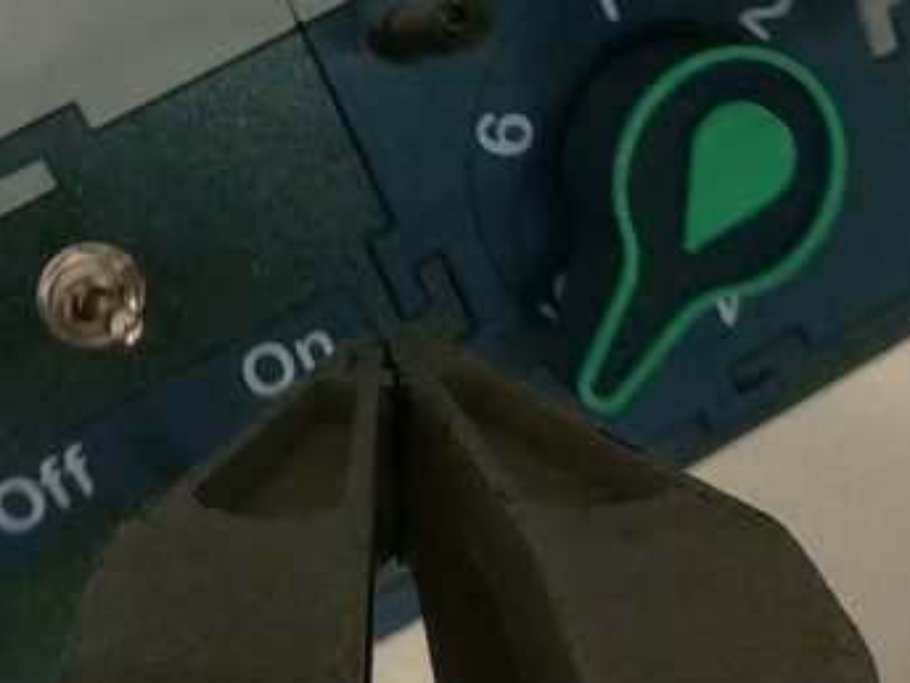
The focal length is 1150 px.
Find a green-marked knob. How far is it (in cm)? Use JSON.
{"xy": [702, 199], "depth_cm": 18.3}
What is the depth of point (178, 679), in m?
0.07
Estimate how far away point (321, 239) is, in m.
0.19
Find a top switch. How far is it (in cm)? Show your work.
Position in the image: (93, 295)
Edge pixels: (35, 296), (144, 296)
Size in pixels = 144 - 35 = 109 px
Physical size ≈ 1.7 cm
Depth = focal length * physical size / size in pixels = 1150 * 1.7 / 109 = 17.9 cm
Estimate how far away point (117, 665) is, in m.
0.07
